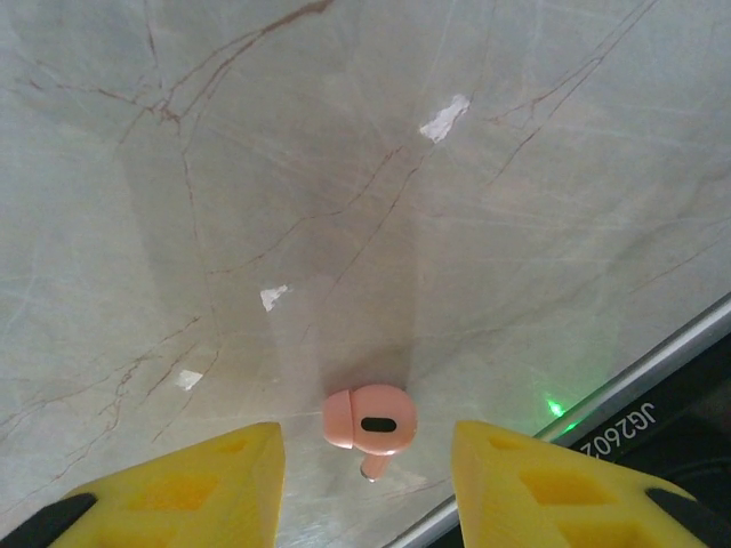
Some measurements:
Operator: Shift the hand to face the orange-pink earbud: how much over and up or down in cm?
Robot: 0.0 cm to the right and 0.2 cm up.
